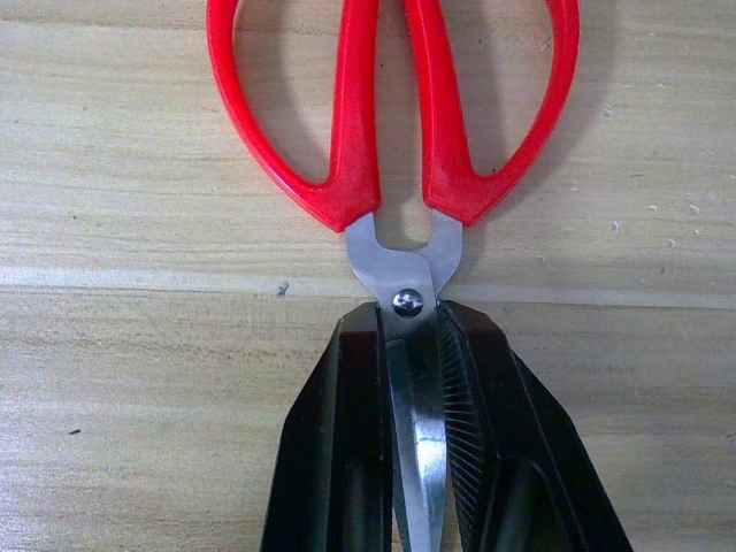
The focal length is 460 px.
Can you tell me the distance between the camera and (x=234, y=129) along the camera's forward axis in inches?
4.21

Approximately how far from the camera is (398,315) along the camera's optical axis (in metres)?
0.099

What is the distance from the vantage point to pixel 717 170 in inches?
4.57

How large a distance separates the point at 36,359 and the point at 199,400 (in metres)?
0.040

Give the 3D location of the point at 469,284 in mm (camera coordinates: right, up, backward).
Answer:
(25, -2, -108)

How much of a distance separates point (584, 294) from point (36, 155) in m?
0.138

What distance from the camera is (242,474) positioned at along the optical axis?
0.104 meters

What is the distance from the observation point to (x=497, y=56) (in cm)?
11.6

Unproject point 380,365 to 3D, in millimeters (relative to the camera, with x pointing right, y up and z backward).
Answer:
(2, -14, -74)

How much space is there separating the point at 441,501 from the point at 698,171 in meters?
0.106

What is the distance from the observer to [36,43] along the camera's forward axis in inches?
4.37

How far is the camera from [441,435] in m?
0.096

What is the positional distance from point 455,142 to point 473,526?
7.6cm

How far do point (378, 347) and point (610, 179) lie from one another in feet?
0.247

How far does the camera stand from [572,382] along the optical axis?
10.9cm

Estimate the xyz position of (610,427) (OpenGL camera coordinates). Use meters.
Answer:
(0.060, -0.037, -0.109)

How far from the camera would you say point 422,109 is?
103 millimetres
